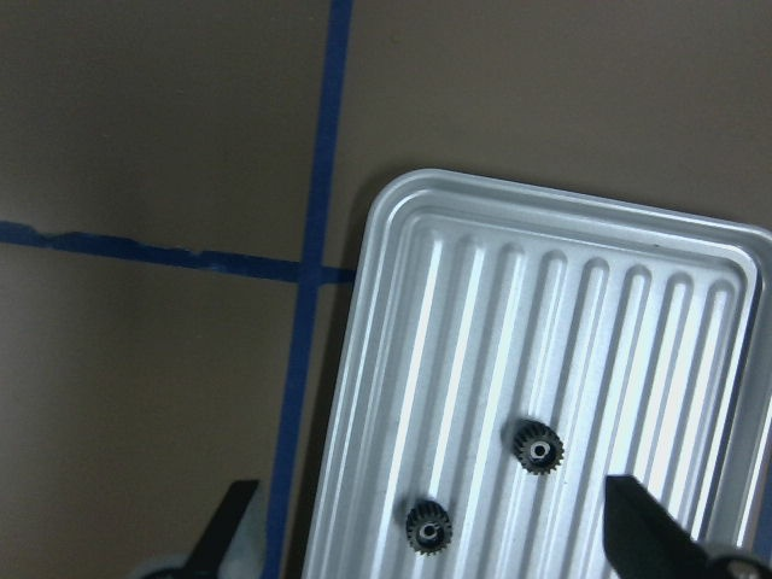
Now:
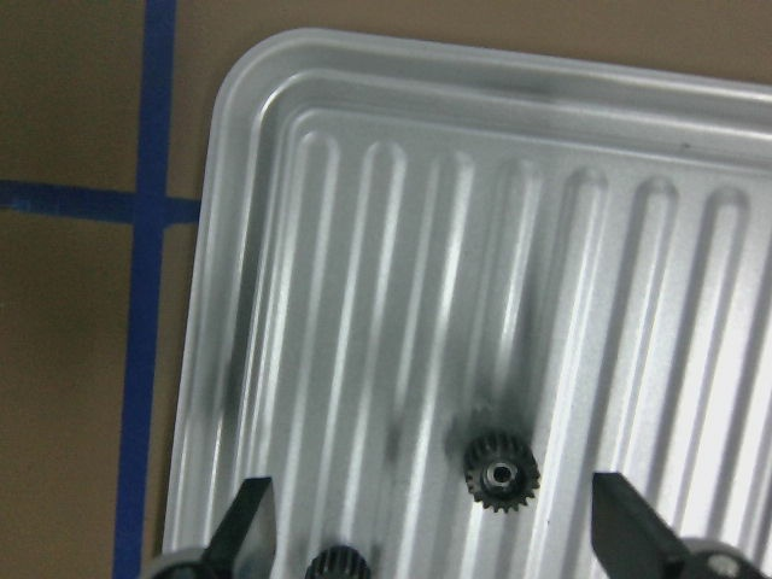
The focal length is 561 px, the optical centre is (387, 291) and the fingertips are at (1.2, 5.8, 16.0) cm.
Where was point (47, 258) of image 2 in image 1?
[235, 304]
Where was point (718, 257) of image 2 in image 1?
[674, 315]
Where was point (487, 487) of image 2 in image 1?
[531, 459]
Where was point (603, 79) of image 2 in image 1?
[610, 207]
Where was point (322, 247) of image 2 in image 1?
[427, 303]
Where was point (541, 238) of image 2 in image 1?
[566, 300]
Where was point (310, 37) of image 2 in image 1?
[434, 174]
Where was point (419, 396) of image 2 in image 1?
[486, 400]
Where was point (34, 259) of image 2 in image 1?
[226, 305]
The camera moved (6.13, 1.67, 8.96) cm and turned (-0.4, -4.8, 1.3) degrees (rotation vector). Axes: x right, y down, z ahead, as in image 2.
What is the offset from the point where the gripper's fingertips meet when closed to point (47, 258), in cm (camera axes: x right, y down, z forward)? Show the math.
Same point in image 1: (235, 304)
Lens distortion: small
With the camera's turn undone = (235, 304) rotated by (0.4, 4.8, -1.3) degrees = (285, 303)
Disparity in x = 285 - 47 = 238 px
Pixels from centre = 285 - 387 = -102 px
Depth = (focal length * move right - pixels from centre * move ahead) / disparity = (561 * 6.13 - (-102) * 8.96) / 238 = (3438.93 - (-913.92)) / 238 = 4352.85 / 238 = 18.3 cm
Right of the camera = (x - centre x) * depth / focal length = (47 - 387) * 18.3 / 561 = -11.1 cm
Down from the camera = (y - centre y) * depth / focal length = (258 - 291) * 18.3 / 561 = -1.1 cm
From the fingertips = (right, down, depth) - fingertips = (-11.1, -1.1, 18.3) - (1.2, 5.8, 16.0) = (-12.3, -6.9, 2.3) cm
If I closed now, would that point be between the fingertips? no
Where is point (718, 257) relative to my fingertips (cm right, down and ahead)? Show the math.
Same point in image 1: (674, 315)
Lens distortion: small
With the camera's turn undone = (674, 315) rotated by (0.4, 4.8, -1.3) degrees = (736, 305)
Disparity in y = 305 - 257 = 48 px
Pixels from centre = 305 - 291 = 14 px
Depth = (focal length * move down - pixels from centre * move ahead) / disparity = (561 * 1.67 - 14 * 8.96) / 48 = (936.87 - 125.44) / 48 = 811.43 / 48 = 16.9 cm
Right of the camera = (x - centre x) * depth / focal length = (718 - 387) * 16.9 / 561 = 10.0 cm
Down from the camera = (y - centre y) * depth / focal length = (257 - 291) * 16.9 / 561 = -1.0 cm
From the fingertips = (right, down, depth) - fingertips = (10.0, -1.0, 16.9) - (1.2, 5.8, 16.0) = (8.8, -6.8, 0.9) cm
If I closed now, would that point be between the fingertips? no
